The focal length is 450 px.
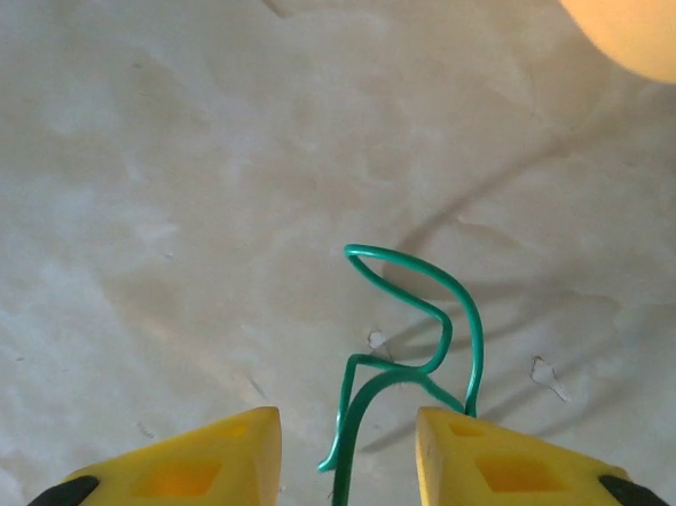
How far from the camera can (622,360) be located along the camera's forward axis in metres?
0.14

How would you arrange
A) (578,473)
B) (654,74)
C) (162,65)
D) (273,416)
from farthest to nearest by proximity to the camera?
(162,65)
(654,74)
(273,416)
(578,473)

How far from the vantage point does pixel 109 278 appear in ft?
0.49

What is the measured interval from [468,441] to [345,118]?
0.323ft

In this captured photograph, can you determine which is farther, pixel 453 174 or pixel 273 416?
pixel 453 174

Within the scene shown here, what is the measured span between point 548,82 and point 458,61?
0.03 m

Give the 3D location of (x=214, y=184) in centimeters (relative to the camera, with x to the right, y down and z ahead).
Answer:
(-3.9, -2.2, 14.4)

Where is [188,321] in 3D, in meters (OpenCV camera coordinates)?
(-0.049, 0.022, 0.149)

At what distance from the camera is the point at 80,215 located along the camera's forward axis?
15.0 cm

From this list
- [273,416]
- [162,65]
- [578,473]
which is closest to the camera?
[578,473]

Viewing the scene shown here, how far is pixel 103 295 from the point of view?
5.95 inches

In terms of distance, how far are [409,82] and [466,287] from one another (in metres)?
0.06

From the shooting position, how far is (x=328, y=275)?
14.2 centimetres

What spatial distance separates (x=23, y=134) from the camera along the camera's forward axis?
14.9 centimetres

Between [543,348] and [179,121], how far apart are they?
0.440 feet

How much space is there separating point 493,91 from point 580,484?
0.11 meters

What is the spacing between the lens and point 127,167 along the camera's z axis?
147 millimetres

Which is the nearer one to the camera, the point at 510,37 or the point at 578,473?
the point at 578,473

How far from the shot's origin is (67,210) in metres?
0.15

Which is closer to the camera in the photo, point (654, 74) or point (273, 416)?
point (273, 416)

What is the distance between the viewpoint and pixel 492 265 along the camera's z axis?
137 millimetres

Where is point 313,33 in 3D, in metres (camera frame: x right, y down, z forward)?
(-0.007, -0.066, 0.137)

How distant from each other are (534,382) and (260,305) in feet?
0.29
